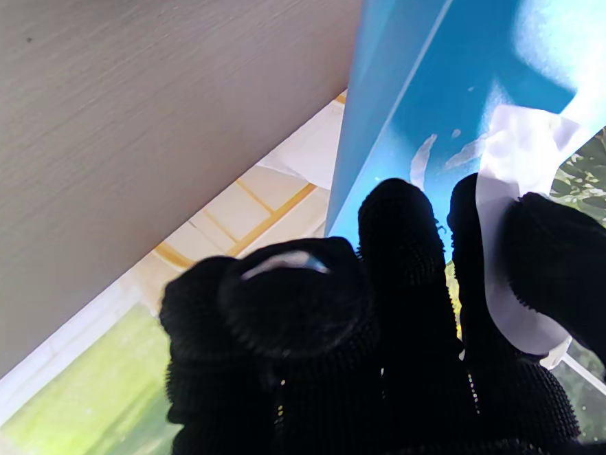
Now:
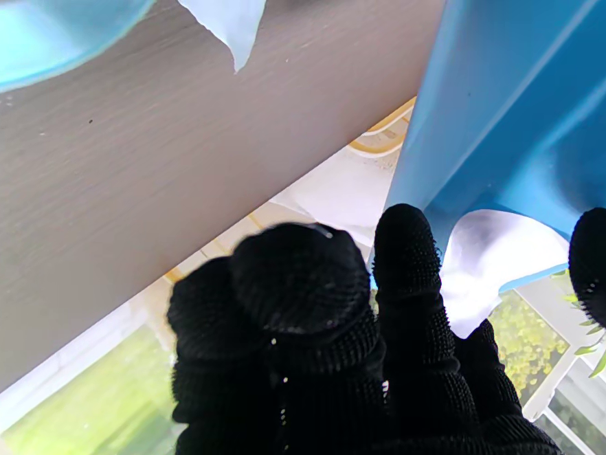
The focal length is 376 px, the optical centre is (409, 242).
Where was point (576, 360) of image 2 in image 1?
hidden
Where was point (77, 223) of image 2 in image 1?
[40, 179]
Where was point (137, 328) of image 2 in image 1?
[132, 307]
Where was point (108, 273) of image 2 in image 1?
[89, 245]
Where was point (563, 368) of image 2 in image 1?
hidden
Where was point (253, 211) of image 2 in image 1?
[240, 176]
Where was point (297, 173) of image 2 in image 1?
[282, 132]
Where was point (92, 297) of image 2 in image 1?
[75, 274]
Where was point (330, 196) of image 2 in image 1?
[320, 154]
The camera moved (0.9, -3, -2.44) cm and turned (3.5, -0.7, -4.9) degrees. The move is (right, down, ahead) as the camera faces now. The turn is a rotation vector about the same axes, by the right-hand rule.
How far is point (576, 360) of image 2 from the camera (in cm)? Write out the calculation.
In image 1: hidden, so can't triangulate
Depth ≈ 50.5 cm
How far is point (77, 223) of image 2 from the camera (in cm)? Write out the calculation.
In image 1: (40, 179)
Lens distortion: too large to triangulate
Depth ≈ 25.4 cm
